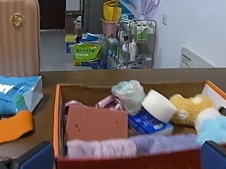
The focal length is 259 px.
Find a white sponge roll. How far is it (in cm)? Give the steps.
Position in the image: (159, 105)
Opposite edges: (145, 96), (172, 116)
Size in the image = √((172 − 145)² + (116 − 96)²) = 34 px
Actual size ≈ 6.2 cm
Distance = focal length × actual size / size in the image = 259 × 6.2 / 34 = 47.2 cm
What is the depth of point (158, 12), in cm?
222.5
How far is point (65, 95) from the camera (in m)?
0.50
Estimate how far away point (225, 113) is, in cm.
48.6
